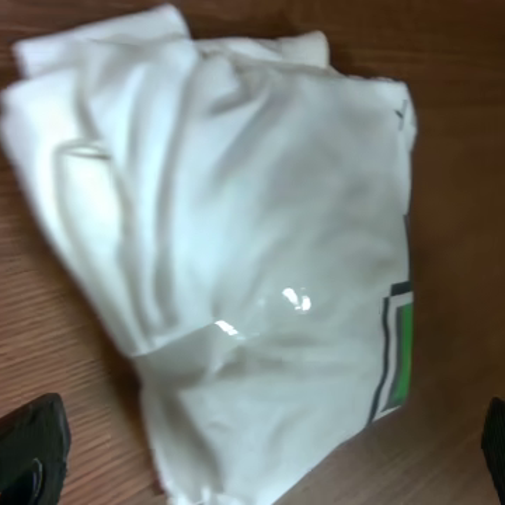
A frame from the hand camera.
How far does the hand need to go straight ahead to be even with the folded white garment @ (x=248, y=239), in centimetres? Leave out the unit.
7.3
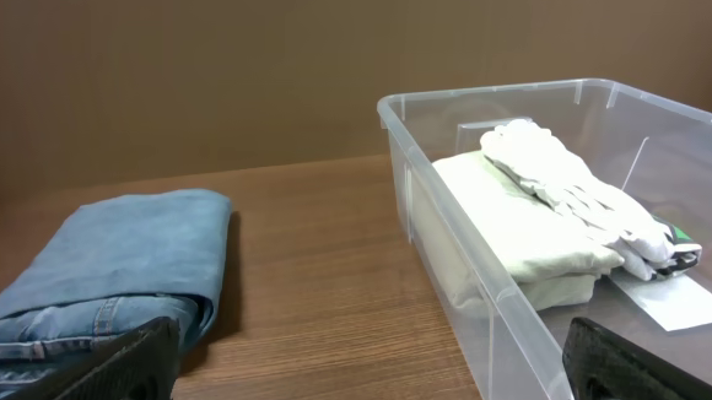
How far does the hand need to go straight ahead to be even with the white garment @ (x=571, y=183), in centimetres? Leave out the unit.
23.4
